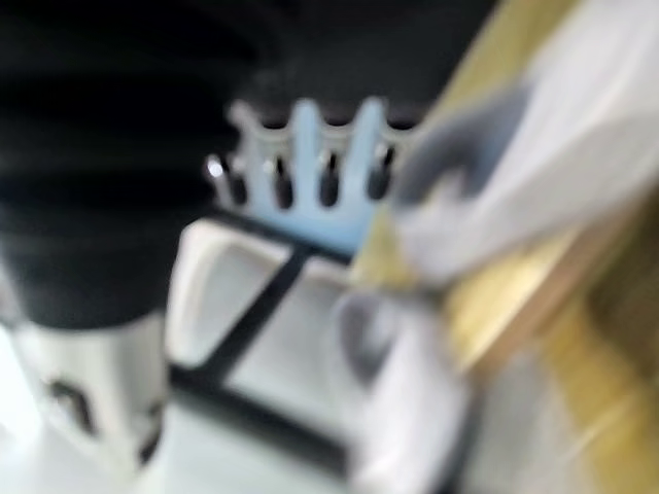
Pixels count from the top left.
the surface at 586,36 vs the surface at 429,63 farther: the surface at 586,36
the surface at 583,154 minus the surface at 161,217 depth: 34 mm
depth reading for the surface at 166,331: 88 mm
